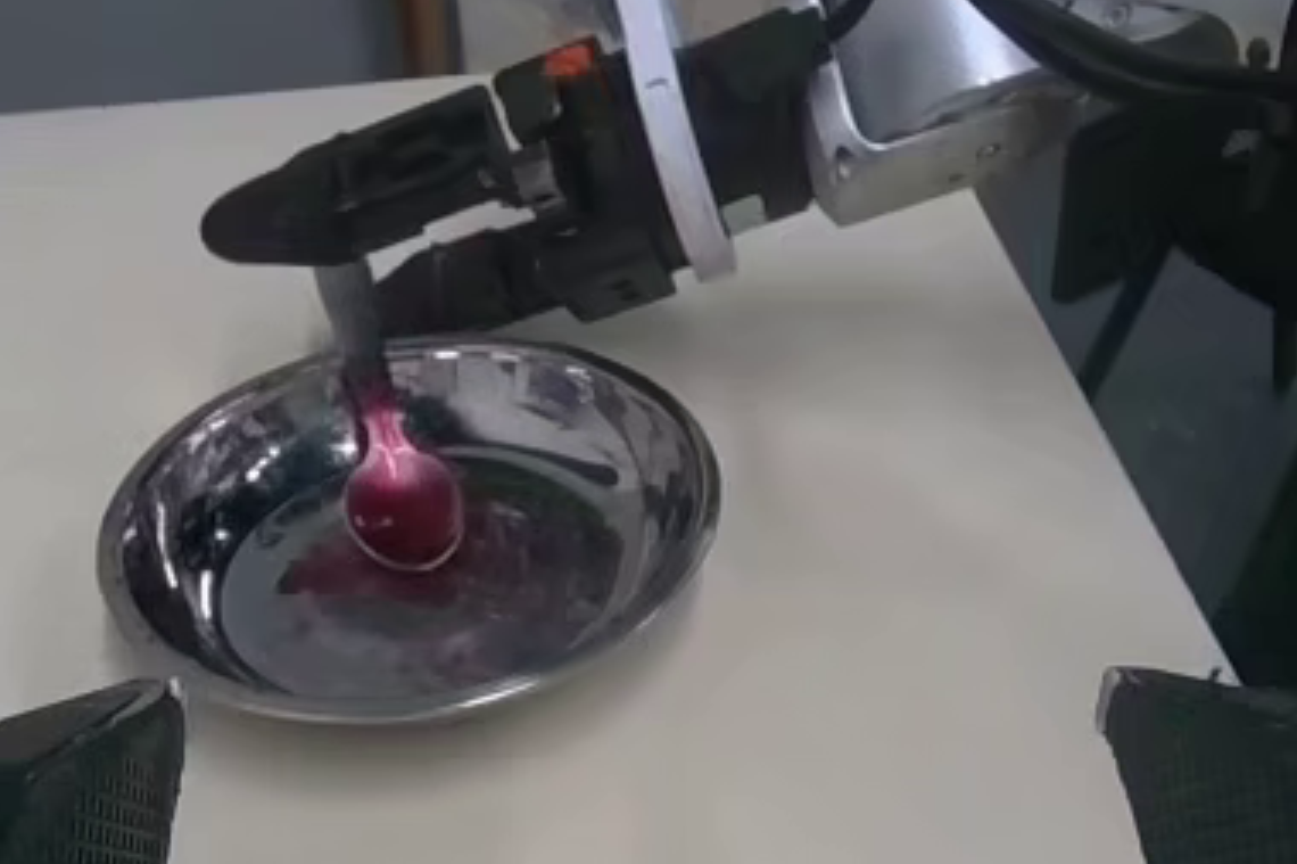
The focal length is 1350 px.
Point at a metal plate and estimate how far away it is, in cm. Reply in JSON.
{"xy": [233, 568], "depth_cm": 31.8}
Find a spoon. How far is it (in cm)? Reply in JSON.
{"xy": [397, 493], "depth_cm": 32.3}
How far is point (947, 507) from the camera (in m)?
0.324
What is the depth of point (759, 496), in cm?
33.3
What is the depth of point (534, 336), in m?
0.395
